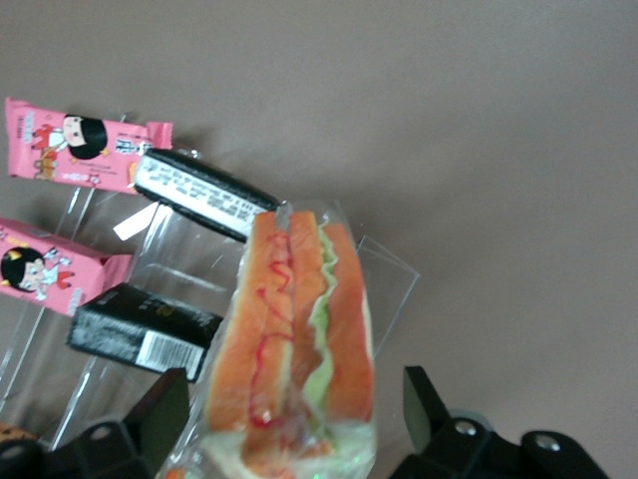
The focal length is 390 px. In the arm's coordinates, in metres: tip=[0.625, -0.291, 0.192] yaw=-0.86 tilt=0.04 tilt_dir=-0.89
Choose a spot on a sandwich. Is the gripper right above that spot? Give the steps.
Sandwich: pixel (295, 349)
Spot straight below the gripper: (299, 372)
Error right in the image ≈ 0.000 m
Error up in the image ≈ 0.023 m
Image right, in the arm's axes = (cos(yaw), sin(yaw)) = (cos(-0.86), sin(-0.86)) = (0.652, -0.758)
Image up, in the arm's axes = (-sin(yaw), cos(yaw)) = (0.758, 0.652)
Move = error right · image right + error up · image up = 0.000 · (0.652, -0.758) + 0.023 · (0.758, 0.652) = (0.017, 0.015) m
Target = tip + move = (0.625, -0.291) + (0.017, 0.015) = (0.642, -0.276) m
Distance to move = √(0.017² + 0.015²) = 0.023 m
Lined up (within 0.02 m)? 0.023 ≥ 0.02, so no
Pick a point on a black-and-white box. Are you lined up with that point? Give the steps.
Black-and-white box: pixel (205, 195)
Spot straight below the gripper: (299, 372)
Error right in the image ≈ -0.048 m
Error up in the image ≈ 0.072 m
Image right, in the arm's axes = (cos(yaw), sin(yaw)) = (cos(-0.86), sin(-0.86)) = (0.652, -0.758)
Image up, in the arm's axes = (-sin(yaw), cos(yaw)) = (0.758, 0.652)
Move = error right · image right + error up · image up = -0.048 · (0.652, -0.758) + 0.072 · (0.758, 0.652) = (0.023, 0.083) m
Target = tip + move = (0.625, -0.291) + (0.023, 0.083) = (0.648, -0.208) m
Distance to move = √(0.023² + 0.083²) = 0.086 m
Lined up (within 0.02 m)? 0.086 ≥ 0.02, so no
